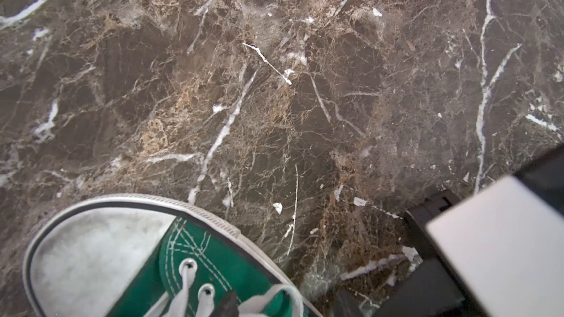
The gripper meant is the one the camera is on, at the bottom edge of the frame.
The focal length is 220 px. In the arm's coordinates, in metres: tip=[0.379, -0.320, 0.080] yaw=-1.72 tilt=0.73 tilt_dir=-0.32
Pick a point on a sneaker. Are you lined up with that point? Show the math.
Sneaker: pixel (133, 262)
Spot straight below the gripper: (272, 284)
Error right in the picture ≈ -0.073 m
Error up in the picture ≈ 0.014 m
Picture right, in the arm's axes = (cos(yaw), sin(yaw)) = (cos(-1.72), sin(-1.72)) = (-0.149, -0.989)
Picture up, in the arm's axes = (-sin(yaw), cos(yaw)) = (0.989, -0.149)
Move = error right × picture right + error up × picture up = -0.073 × (-0.149, -0.989) + 0.014 × (0.989, -0.149) = (0.025, 0.070) m
Target = tip + move = (0.379, -0.320) + (0.025, 0.070) = (0.404, -0.250) m
Length of the move = √(0.025² + 0.070²) = 0.074 m
Lined up (within 0.02 m)? 0.074 ≥ 0.02, so no
